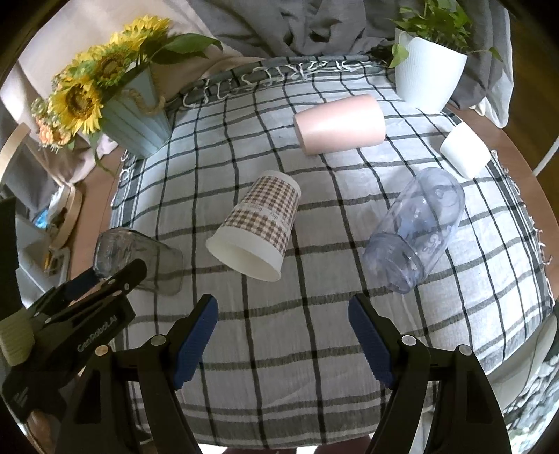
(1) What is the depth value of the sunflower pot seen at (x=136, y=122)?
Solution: approx. 26.1 cm
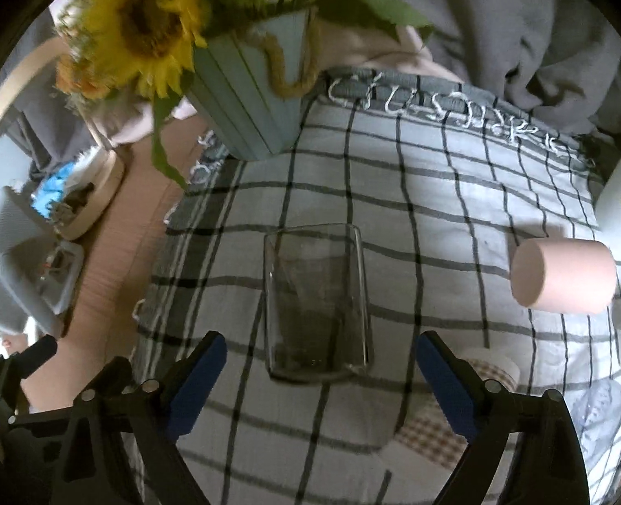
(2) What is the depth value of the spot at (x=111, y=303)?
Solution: approx. 21.6 cm
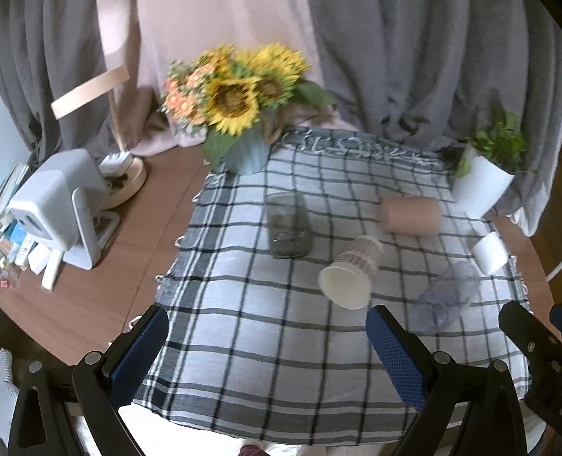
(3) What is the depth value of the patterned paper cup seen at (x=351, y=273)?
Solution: approx. 27.3 cm
